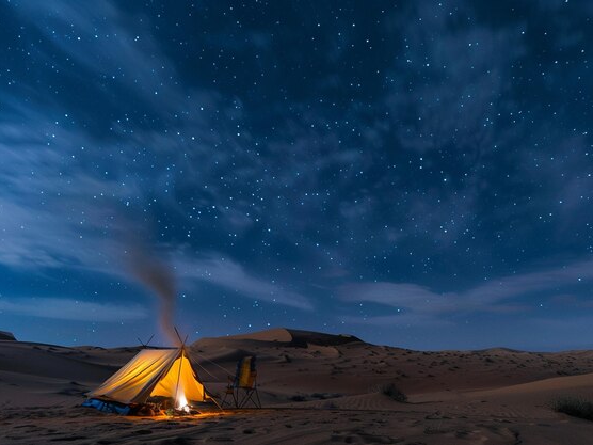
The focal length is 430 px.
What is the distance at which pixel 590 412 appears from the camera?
421 inches

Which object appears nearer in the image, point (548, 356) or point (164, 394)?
point (164, 394)

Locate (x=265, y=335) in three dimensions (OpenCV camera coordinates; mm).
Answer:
(-4069, 14768, 56215)

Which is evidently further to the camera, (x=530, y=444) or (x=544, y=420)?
(x=544, y=420)

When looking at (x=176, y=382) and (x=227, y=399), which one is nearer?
(x=176, y=382)

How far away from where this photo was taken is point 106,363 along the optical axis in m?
29.7

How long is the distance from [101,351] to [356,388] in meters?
23.1

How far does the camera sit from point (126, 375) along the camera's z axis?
12974mm

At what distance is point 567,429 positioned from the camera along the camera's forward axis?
8342 millimetres

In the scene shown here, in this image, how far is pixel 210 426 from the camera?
8810 millimetres

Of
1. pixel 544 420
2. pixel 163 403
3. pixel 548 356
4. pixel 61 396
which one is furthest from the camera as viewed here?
pixel 548 356

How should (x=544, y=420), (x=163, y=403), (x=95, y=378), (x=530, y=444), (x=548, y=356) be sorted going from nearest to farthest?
(x=530, y=444) → (x=544, y=420) → (x=163, y=403) → (x=95, y=378) → (x=548, y=356)

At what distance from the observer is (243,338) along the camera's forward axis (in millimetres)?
50436

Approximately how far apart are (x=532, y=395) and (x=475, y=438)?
9143mm

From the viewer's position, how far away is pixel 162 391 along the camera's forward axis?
1260 centimetres

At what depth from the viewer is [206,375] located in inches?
1090

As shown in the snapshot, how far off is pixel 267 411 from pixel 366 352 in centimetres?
3028

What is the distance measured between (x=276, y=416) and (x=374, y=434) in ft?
12.7

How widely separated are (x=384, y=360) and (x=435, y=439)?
28938 mm

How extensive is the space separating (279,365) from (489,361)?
684 inches

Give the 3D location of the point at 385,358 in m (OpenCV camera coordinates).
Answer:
(7.46, 11.43, 36.38)

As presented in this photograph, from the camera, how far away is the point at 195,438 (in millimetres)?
7245

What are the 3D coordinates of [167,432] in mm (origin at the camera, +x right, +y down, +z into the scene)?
(-2334, 3836, 7885)
